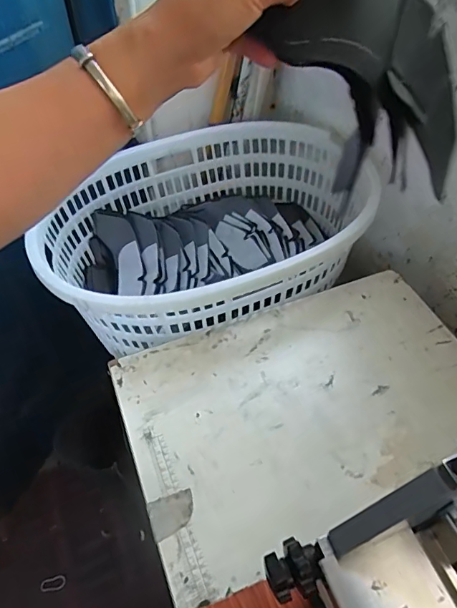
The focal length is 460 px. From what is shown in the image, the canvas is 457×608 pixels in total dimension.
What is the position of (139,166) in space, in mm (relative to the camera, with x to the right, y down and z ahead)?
(-197, -305, 1011)

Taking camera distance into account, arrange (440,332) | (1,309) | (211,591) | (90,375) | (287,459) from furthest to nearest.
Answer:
(90,375), (1,309), (440,332), (287,459), (211,591)

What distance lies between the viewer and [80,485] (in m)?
1.255

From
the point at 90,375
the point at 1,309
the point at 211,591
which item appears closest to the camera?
the point at 211,591

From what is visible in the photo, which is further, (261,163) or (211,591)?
(261,163)

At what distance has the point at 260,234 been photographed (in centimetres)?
101.5

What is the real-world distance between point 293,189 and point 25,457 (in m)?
0.976

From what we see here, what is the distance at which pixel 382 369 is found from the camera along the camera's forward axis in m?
0.720

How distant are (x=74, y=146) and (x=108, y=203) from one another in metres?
0.747

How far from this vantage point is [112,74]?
11.24 inches

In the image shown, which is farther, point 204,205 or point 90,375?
point 90,375

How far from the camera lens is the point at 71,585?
3.827ft

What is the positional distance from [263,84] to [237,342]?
686mm

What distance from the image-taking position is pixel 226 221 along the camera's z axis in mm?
1063

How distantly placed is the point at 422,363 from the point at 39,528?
1.082 metres

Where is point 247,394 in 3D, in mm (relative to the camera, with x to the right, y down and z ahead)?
(29, 138, 698)

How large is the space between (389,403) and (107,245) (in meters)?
0.666

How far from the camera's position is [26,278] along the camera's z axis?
1039mm

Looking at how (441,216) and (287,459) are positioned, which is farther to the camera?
(441,216)

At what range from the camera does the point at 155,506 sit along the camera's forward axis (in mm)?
596

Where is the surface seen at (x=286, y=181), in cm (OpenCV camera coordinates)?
(13.7, -29.2, 108.6)

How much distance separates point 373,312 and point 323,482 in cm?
31.5

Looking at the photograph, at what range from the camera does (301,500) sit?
1.960 ft
